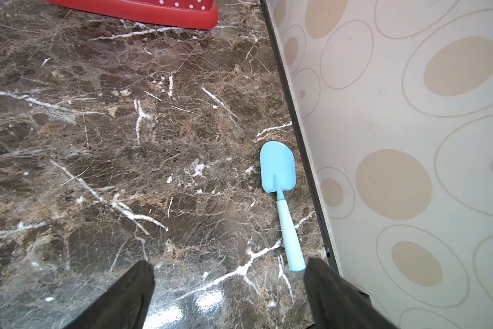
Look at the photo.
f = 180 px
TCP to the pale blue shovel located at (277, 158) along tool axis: 0.235 m.
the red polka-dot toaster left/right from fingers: Left by 0.072 m.
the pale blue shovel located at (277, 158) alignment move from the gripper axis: Right by 0.082 m, down by 0.050 m.
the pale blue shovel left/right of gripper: Right.
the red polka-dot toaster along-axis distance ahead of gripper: 0.336 m.
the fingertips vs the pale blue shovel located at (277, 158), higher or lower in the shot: Lower.
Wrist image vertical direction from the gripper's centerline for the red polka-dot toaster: Up.
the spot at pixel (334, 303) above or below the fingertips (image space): Below.
